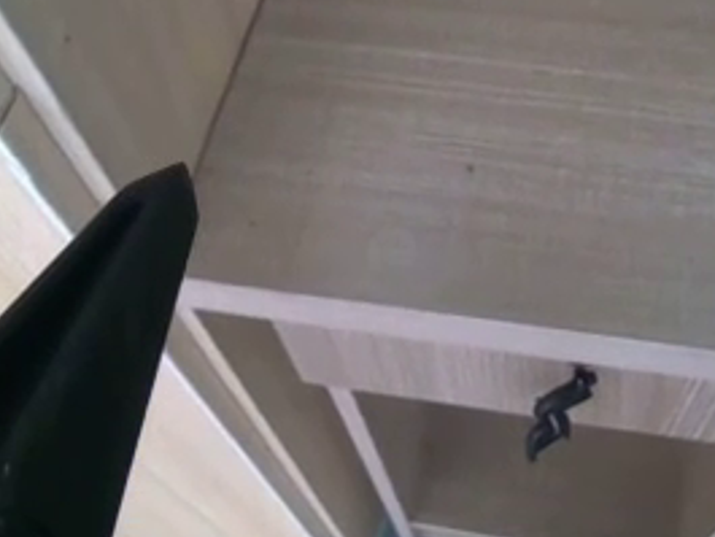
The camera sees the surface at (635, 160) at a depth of 34.4 centimeters.
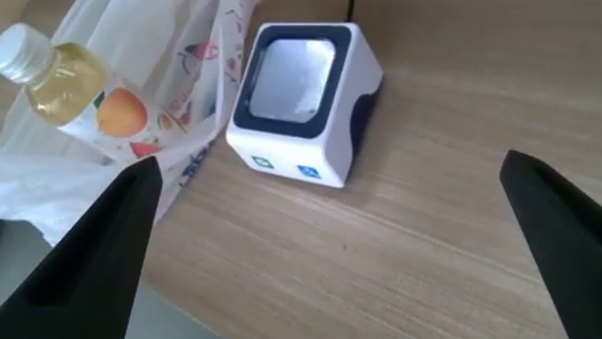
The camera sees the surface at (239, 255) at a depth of 34.4 centimeters.
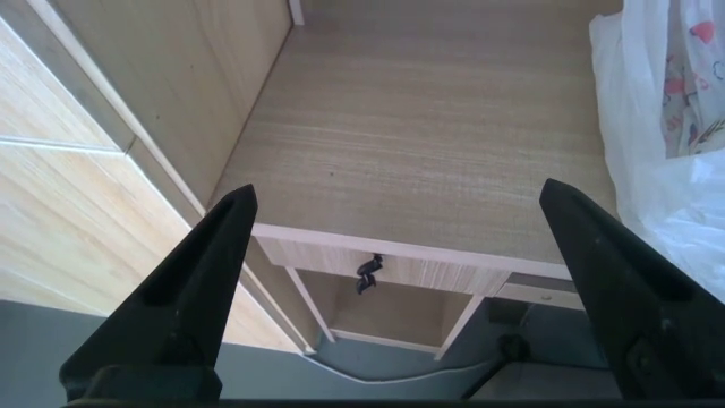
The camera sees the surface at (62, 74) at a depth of 20.7 centimeters.
